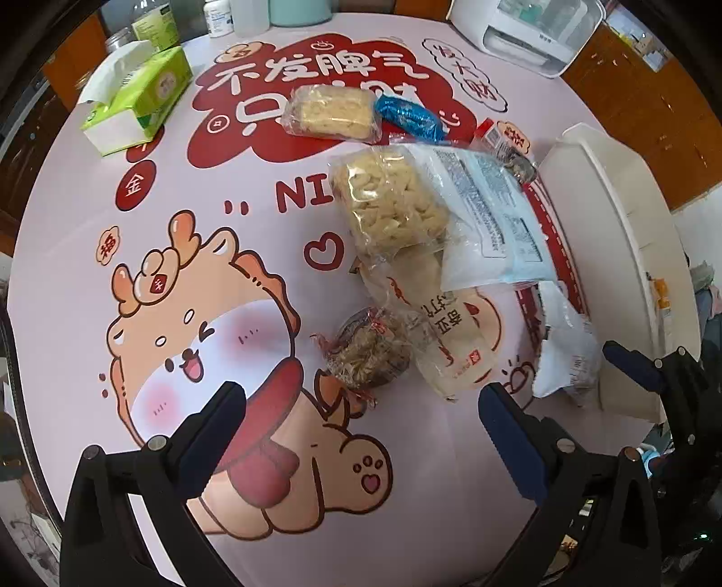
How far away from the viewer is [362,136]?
21.4 cm

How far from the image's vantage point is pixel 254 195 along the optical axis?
202 mm

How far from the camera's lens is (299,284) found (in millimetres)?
193

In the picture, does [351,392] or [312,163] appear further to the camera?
[312,163]

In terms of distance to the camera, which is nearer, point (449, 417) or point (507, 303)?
point (449, 417)

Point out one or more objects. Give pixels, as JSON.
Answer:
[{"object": "round clear-wrapped brown snack", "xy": [368, 350]}]

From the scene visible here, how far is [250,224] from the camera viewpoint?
197 millimetres

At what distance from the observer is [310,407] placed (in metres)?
0.177

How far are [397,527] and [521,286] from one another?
225mm

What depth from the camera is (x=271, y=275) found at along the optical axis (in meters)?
0.191

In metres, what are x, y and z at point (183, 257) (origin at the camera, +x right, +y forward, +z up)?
(-0.138, 0.185, 0.039)

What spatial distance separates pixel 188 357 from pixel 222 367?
0.029 m

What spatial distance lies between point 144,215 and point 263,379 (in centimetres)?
18.6

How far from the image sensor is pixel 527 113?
0.284 meters

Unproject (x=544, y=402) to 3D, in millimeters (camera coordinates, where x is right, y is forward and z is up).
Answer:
(166, 197, -87)

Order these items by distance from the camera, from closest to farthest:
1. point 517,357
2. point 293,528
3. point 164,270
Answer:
point 293,528 → point 164,270 → point 517,357

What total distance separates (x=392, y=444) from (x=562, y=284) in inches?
8.72

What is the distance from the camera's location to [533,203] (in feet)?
0.784
